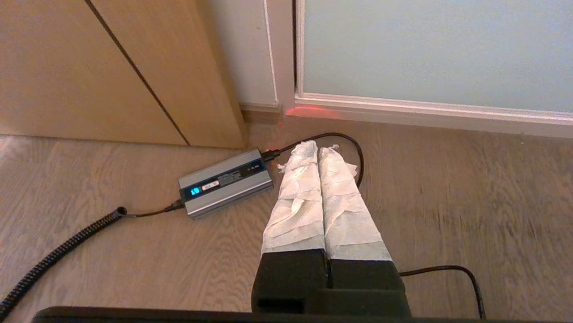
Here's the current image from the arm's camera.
The grey power box length?
A) 0.220 meters
B) 0.100 meters
C) 0.021 meters
D) 0.045 meters
-> A
Would a 0.047 meters slot accommodate the grey power box widthwise?
A) Yes
B) No
-> B
What's the depth to the grey power box?
A) 1.042 meters
B) 0.731 meters
-> B
